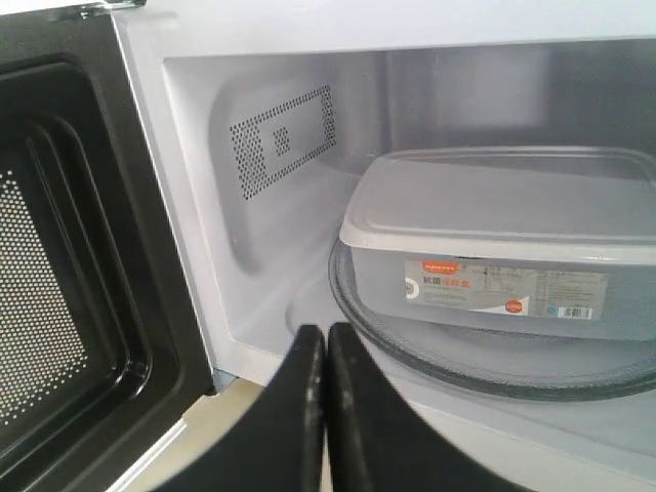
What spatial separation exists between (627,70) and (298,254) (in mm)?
305

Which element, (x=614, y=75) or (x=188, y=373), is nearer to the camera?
(x=188, y=373)

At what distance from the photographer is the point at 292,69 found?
38.7 cm

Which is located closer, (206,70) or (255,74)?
(206,70)

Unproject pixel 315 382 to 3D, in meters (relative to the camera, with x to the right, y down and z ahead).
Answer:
(-0.002, 0.028, 0.089)

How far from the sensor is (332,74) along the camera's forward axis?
44.3 centimetres

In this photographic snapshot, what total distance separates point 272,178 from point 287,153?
0.027 m

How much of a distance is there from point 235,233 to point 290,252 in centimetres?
5.9

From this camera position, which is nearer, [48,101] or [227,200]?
[48,101]

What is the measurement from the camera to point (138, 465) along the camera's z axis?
0.284 m

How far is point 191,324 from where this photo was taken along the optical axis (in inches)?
12.09

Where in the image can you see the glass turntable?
(461, 372)

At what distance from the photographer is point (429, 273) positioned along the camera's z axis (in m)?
0.269

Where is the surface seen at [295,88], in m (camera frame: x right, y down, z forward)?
(-0.024, -0.107, 0.398)

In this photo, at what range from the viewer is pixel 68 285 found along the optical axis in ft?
0.848

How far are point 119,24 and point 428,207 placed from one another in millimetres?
191

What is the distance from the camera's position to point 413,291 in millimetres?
279

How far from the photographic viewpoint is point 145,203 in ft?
0.882
